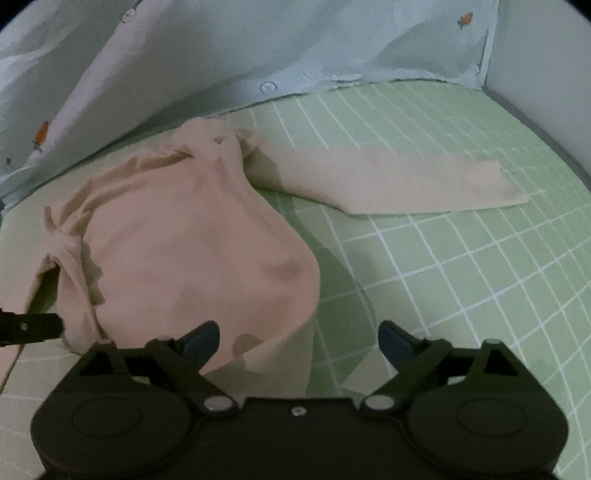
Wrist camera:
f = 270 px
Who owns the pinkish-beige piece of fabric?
Can't tell from the photo
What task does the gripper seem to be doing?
Handling or folding fabric, it seems
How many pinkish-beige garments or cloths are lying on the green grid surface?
One
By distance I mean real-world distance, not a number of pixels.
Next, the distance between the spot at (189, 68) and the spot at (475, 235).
42.1 cm
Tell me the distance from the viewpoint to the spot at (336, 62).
36.7 cm
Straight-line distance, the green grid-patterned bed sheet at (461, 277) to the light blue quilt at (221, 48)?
41.0 cm
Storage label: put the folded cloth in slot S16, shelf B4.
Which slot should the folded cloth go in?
S16
